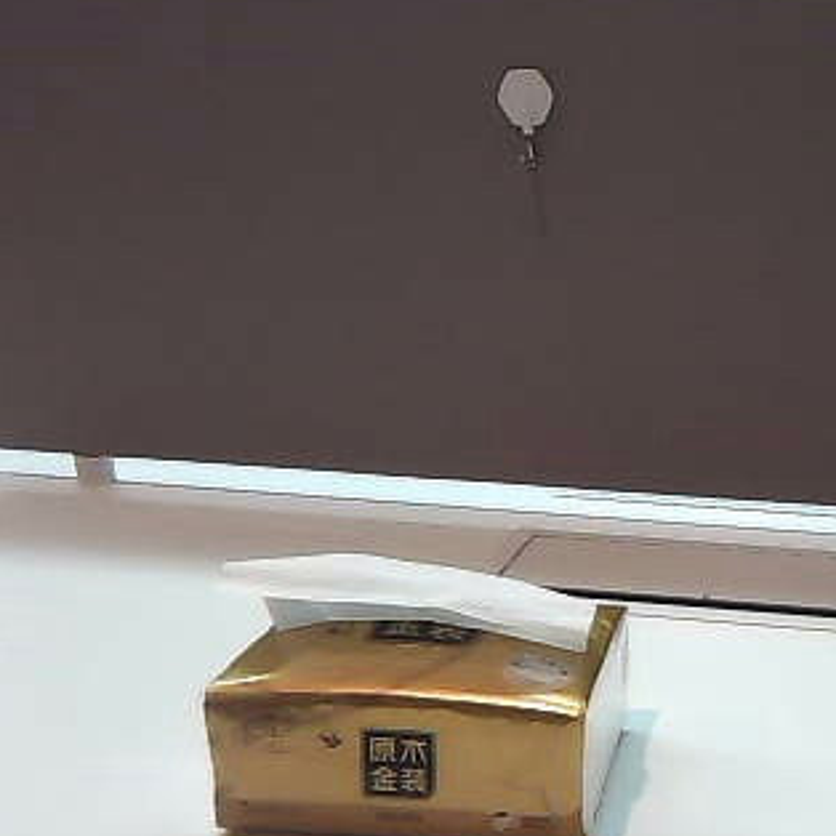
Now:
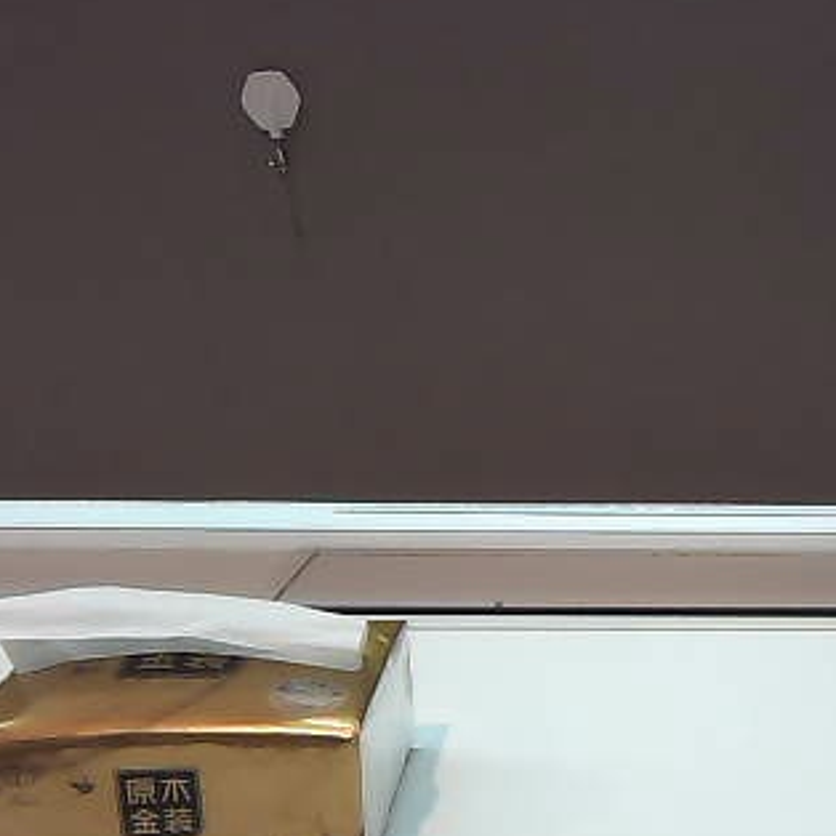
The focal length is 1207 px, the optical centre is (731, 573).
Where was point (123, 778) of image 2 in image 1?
[367, 736]
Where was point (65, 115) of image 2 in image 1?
[338, 111]
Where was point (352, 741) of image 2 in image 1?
[578, 719]
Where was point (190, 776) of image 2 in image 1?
[427, 739]
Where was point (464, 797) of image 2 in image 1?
[672, 783]
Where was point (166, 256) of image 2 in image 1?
[420, 247]
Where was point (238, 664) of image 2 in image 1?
[476, 636]
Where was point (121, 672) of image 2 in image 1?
[370, 635]
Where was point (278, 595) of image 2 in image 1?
[507, 572]
